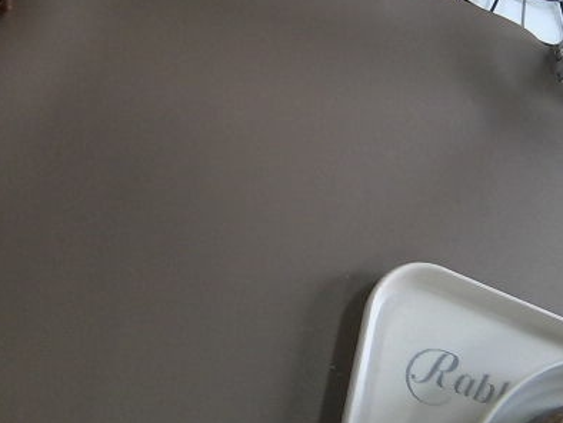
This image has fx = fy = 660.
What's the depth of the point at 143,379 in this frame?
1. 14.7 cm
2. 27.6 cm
2
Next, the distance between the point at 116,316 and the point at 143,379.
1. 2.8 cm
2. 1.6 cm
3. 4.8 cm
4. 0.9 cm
1
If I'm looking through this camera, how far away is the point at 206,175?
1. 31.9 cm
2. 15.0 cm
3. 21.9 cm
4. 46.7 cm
1
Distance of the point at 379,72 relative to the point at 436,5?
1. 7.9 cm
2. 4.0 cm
1
